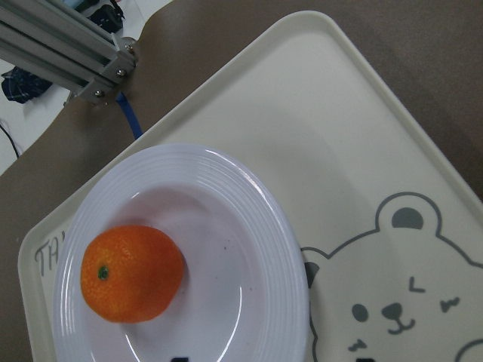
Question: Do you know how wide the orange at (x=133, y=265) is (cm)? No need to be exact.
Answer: 7 centimetres

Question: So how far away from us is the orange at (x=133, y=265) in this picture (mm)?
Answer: 235 millimetres

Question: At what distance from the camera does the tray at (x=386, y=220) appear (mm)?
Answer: 215 millimetres

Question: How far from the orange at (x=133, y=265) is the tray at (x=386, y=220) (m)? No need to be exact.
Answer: 0.17 metres

